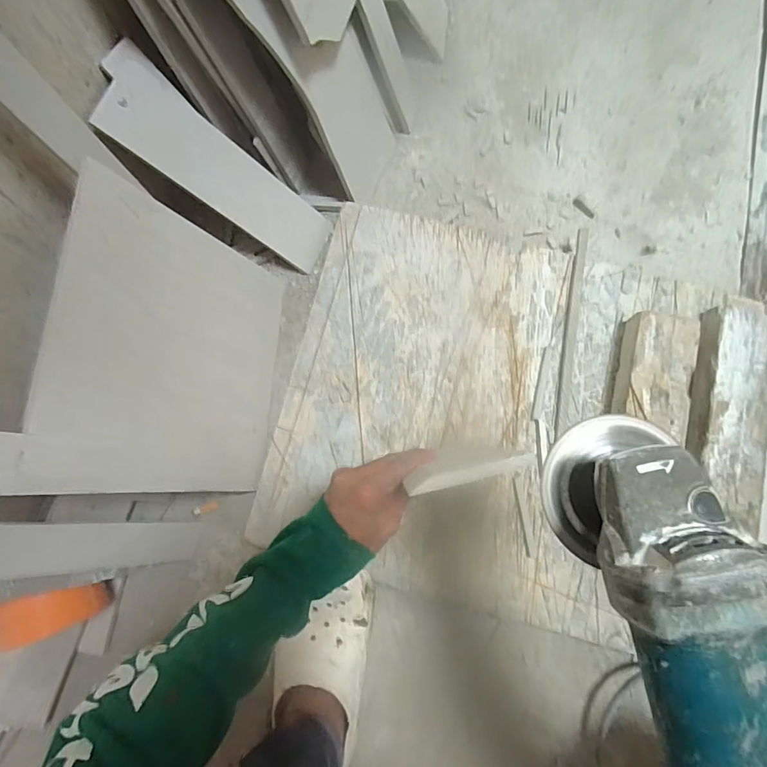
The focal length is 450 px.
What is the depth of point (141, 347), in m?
0.498
